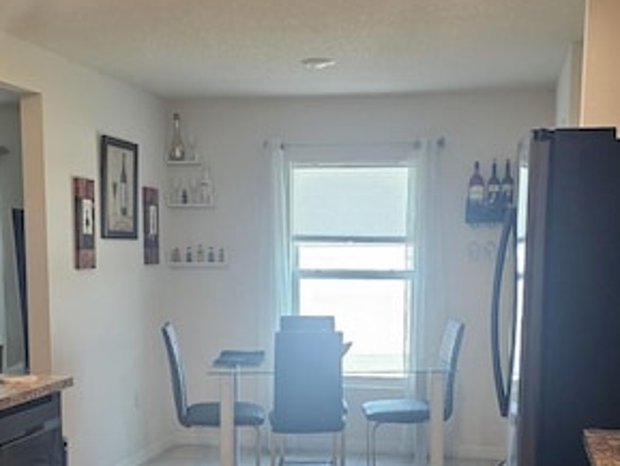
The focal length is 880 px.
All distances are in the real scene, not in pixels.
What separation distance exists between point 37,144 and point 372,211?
2.41 metres

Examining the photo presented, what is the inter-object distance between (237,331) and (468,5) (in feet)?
10.4

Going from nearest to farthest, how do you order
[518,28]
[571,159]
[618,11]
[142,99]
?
[571,159], [618,11], [518,28], [142,99]

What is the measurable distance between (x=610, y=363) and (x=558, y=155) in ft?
2.01

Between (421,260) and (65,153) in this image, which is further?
(421,260)

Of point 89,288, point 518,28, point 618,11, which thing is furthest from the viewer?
point 89,288

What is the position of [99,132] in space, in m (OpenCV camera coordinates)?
(-1.21, -0.57, 5.21)

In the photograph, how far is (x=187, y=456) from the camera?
588cm

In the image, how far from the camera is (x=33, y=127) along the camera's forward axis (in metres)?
4.53

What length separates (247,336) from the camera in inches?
245

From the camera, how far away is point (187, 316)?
628 cm

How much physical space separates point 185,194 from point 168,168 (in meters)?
0.22

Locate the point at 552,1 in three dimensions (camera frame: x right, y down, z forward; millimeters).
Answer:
(983, -927, 3695)

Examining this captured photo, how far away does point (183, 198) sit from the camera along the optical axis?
6.31 m

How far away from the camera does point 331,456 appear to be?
5792 millimetres

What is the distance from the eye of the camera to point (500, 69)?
16.9 ft

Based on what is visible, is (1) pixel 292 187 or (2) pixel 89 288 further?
(1) pixel 292 187

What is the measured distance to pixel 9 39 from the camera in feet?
14.0

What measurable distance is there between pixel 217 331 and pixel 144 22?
2.71 m

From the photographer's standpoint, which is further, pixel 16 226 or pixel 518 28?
pixel 16 226

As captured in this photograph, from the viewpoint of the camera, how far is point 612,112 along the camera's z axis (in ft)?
11.1

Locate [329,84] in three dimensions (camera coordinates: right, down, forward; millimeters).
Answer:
(123, -910, 5659)

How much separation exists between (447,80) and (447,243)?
109 cm
